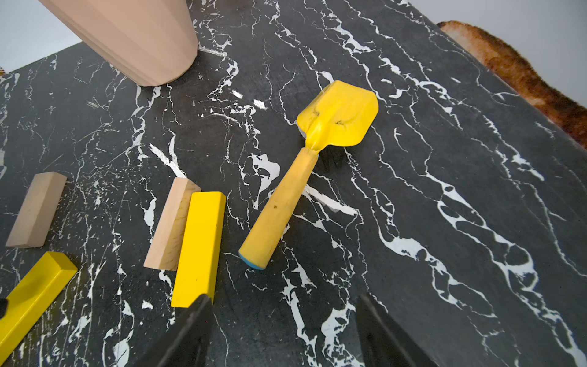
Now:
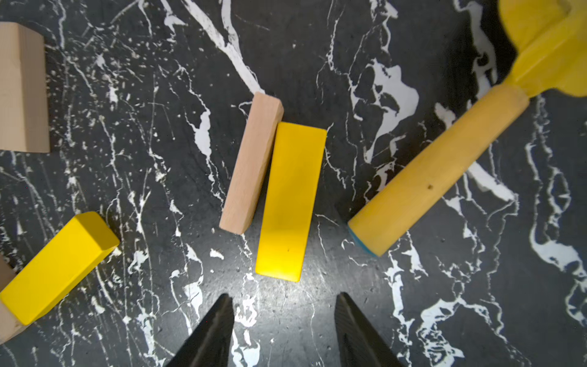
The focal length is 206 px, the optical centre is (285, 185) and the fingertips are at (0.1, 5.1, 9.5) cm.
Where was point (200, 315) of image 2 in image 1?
out of view
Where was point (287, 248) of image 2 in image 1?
[195, 278]
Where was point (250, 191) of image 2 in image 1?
[166, 236]
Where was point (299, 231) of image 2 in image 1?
[203, 261]
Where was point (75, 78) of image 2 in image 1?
[78, 196]
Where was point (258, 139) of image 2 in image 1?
[174, 203]
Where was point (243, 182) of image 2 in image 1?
[162, 231]
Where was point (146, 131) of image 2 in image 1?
[113, 218]
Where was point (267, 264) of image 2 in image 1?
[179, 296]
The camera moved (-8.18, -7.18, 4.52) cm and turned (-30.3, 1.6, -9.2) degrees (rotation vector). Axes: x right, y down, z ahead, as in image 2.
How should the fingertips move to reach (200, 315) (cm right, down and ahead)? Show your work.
Same point in image 1: out of view, so can't triangulate
Depth by eye: about 15.7 cm
Right of the camera: about -6.5 cm
Down from the camera: about 9.2 cm
From the fingertips = (right, down, depth) - fingertips = (-6.5, 9.2, 15.7) - (0.1, 5.1, 9.5) = (-6.6, 4.1, 6.2) cm
Is that point where the fingertips would close? no
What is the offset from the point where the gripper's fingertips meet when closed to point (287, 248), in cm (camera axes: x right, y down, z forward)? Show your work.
Same point in image 1: (195, 278)
Lens distortion: small
Corrected for the turn = (195, 278) rotated by (30.3, -1.6, 9.2) degrees = (190, 149)
Parallax in y = 149 - 248 = -99 px
Pixels from centre = 149 - 185 = -36 px
Depth = (focal length * move down - pixels from centre * move ahead) / parallax = (206 * (-7.18) - (-36) * 4.52) / (-99) = (-1479.08 - (-162.72)) / (-99) = -1316.36 / (-99) = 13.3 cm
Right of the camera: about 0.1 cm
Down from the camera: about 3.8 cm
From the fingertips = (right, down, depth) - fingertips = (0.1, 3.8, 13.3) - (0.1, 5.1, 9.5) = (0.0, -1.3, 3.8) cm
Is that point where the fingertips would close? no
